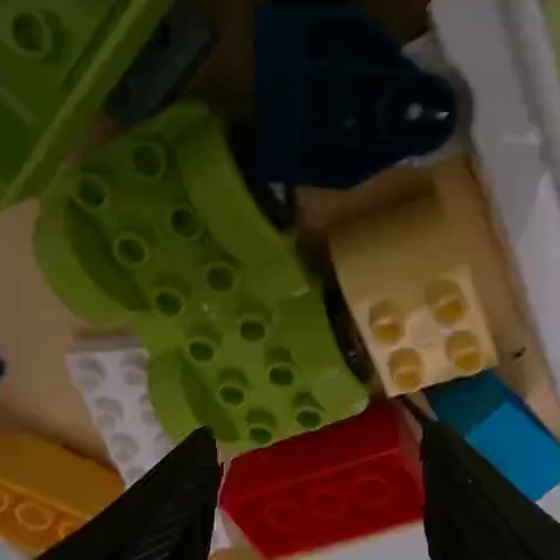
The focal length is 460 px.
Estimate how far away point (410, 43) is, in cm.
8.2
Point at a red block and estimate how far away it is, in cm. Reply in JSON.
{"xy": [338, 483], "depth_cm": 14.2}
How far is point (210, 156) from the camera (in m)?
0.097
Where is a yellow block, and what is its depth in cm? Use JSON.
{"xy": [400, 263], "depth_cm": 11.7}
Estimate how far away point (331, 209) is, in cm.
12.5
